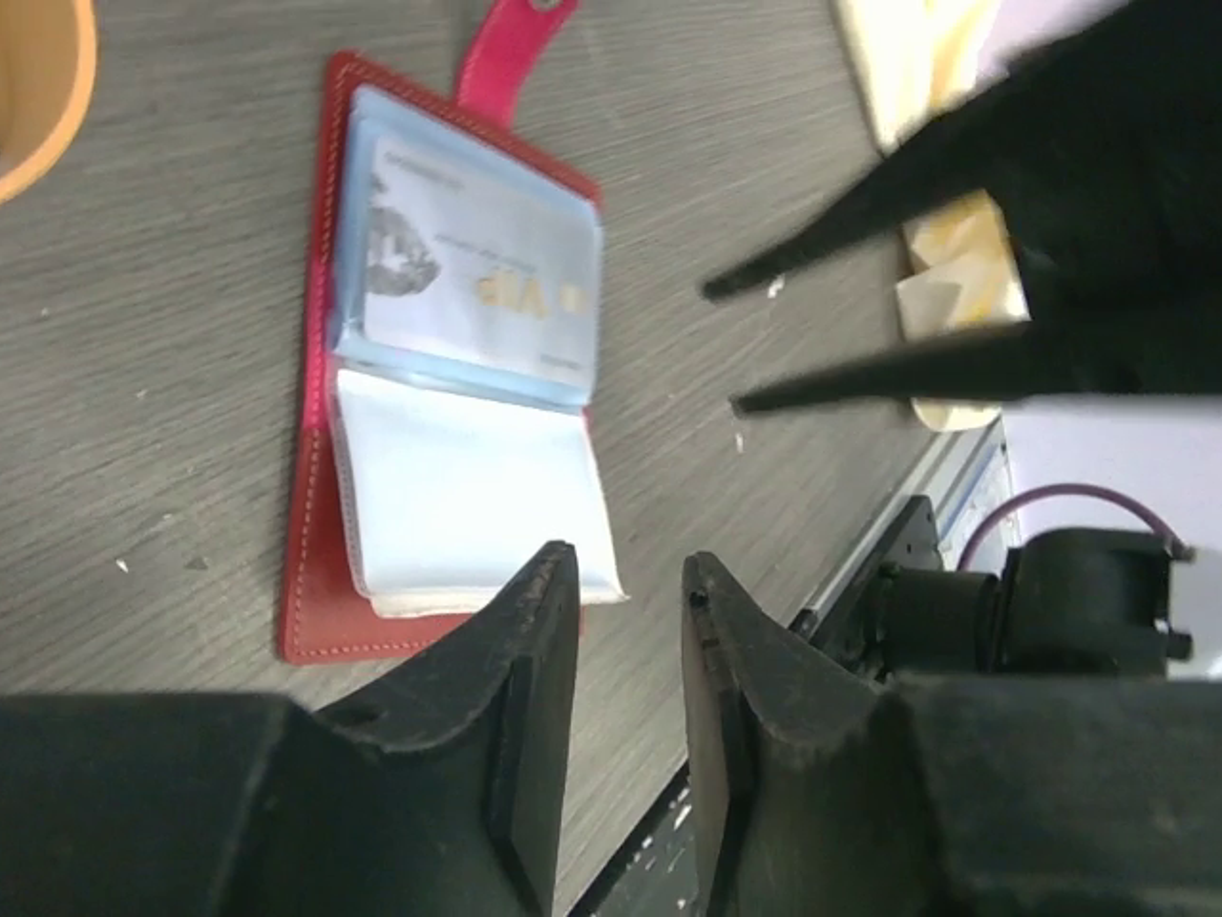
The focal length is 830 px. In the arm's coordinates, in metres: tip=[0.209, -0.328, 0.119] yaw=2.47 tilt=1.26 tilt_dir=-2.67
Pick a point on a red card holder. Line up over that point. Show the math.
Red card holder: pixel (333, 629)
Where the gripper would land: (348, 574)
Gap right in the image ~ 0.002 m
Gap up in the image ~ -0.014 m
Image right, in the arm's axes = (cos(yaw), sin(yaw)) = (cos(2.47), sin(2.47)) = (-0.783, 0.622)
Image up, in the arm's axes = (-sin(yaw), cos(yaw)) = (-0.622, -0.783)
Move = gap right * image right + gap up * image up = 0.002 * (-0.783, 0.622) + (-0.014) * (-0.622, -0.783) = (0.007, 0.012) m
Goal = tip + move = (0.209, -0.328) + (0.007, 0.012) = (0.216, -0.316) m
Distance to move = sqrt(0.007**2 + 0.012**2) = 0.014 m
Lined up before moving (within 0.02 m)? 0.014 < 0.02, so yes
